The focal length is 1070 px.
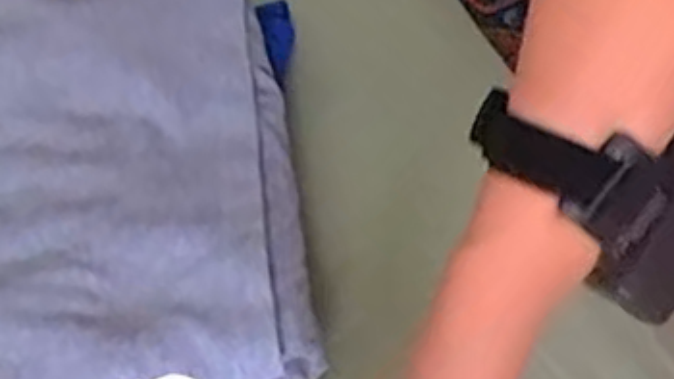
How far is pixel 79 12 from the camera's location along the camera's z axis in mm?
577

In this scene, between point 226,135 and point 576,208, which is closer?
point 576,208

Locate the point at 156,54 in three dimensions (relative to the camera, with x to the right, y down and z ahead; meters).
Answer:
(-0.093, -0.071, 0.571)

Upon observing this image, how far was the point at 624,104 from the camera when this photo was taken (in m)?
0.354

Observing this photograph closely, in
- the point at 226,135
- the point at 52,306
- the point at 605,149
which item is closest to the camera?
the point at 605,149

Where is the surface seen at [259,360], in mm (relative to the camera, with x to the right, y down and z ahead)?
(-33, 73, 464)

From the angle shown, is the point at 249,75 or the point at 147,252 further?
the point at 249,75

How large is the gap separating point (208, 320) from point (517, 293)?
15.5cm

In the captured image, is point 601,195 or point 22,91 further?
point 22,91

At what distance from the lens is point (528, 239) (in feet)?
1.201

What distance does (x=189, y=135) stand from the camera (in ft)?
1.802

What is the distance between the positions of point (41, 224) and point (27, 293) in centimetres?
4.0

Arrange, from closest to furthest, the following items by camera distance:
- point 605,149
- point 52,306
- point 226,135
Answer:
point 605,149 < point 52,306 < point 226,135

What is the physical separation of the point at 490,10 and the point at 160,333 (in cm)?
95.0

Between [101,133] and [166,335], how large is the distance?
12.7 centimetres

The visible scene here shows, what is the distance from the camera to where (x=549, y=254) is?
0.366m

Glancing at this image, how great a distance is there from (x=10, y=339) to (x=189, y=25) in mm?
198

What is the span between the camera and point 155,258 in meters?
0.491

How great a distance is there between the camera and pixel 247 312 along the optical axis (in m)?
0.471

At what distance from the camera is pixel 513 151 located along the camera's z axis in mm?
377

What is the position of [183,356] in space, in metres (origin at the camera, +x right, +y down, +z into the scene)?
(-0.064, 0.070, 0.462)

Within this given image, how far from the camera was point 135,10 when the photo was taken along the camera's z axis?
22.80 inches
